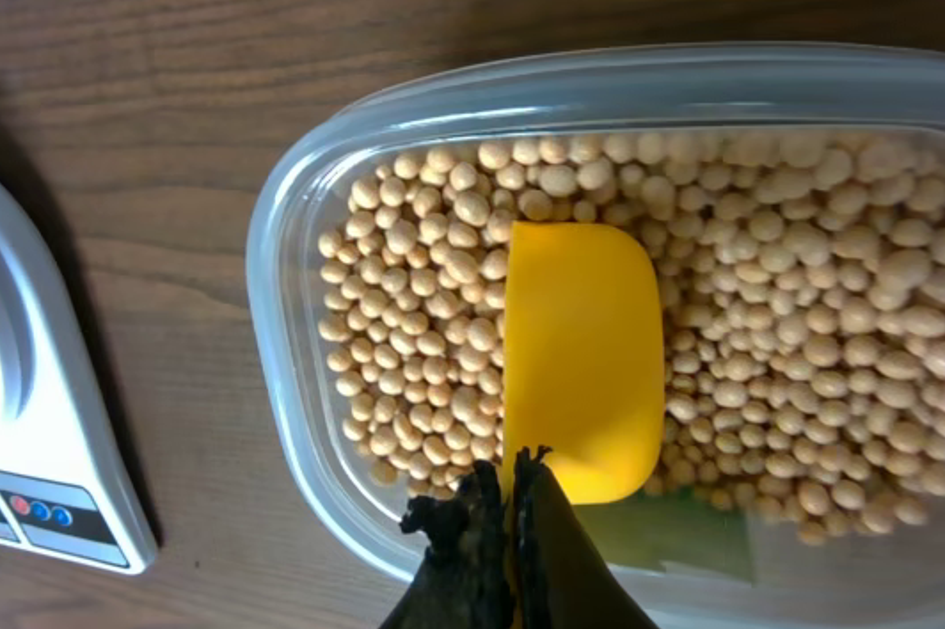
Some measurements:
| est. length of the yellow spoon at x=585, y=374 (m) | 0.06 |
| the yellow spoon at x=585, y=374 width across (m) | 0.03 |
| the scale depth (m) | 0.27 |
